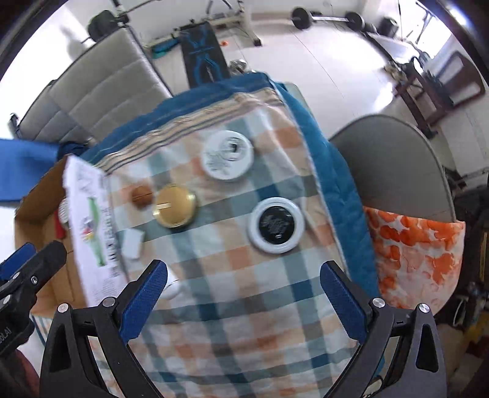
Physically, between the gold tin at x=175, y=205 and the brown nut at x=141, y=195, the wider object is the gold tin.
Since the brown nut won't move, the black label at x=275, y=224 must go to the left in the image to meet it.
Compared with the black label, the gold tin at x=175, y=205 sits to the left in the photo.
